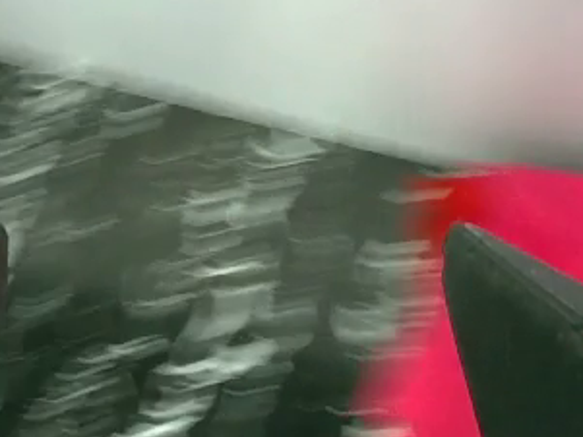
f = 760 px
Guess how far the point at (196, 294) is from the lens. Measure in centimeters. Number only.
55.6

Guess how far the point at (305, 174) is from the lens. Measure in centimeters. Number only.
58.4

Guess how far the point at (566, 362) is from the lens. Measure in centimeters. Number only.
10.3

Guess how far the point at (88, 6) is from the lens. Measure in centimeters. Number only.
55.9

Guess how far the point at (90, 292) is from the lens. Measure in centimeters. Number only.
56.7

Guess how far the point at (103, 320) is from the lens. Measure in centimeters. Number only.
55.7

